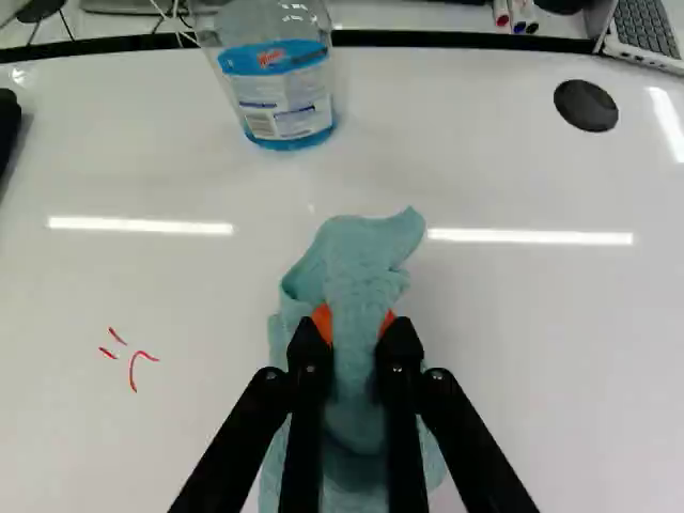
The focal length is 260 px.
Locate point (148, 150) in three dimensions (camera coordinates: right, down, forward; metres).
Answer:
(-0.250, -0.142, 0.308)

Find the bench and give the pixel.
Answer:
(512, 353)

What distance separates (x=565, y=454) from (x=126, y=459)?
0.40m

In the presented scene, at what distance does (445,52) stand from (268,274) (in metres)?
0.39

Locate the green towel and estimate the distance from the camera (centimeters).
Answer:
[357,258], 13.8 centimeters

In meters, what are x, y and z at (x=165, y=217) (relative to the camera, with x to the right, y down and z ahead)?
(-0.211, -0.055, 0.286)

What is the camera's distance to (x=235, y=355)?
9.81 inches

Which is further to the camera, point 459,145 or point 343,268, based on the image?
point 459,145

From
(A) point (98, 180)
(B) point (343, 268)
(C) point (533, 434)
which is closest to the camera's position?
(B) point (343, 268)

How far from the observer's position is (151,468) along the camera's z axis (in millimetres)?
221

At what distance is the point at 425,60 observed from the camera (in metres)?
0.35

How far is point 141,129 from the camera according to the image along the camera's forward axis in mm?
316

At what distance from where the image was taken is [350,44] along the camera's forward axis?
14.00 inches

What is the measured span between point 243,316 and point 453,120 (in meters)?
0.34

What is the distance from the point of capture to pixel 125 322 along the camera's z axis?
25.6 centimetres

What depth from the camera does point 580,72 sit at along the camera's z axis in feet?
1.15

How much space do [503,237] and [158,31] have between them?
0.54 metres

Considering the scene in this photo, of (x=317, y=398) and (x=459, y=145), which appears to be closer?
(x=317, y=398)

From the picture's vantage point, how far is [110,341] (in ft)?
0.82

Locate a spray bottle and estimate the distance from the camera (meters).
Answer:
[280,91], 0.235 meters
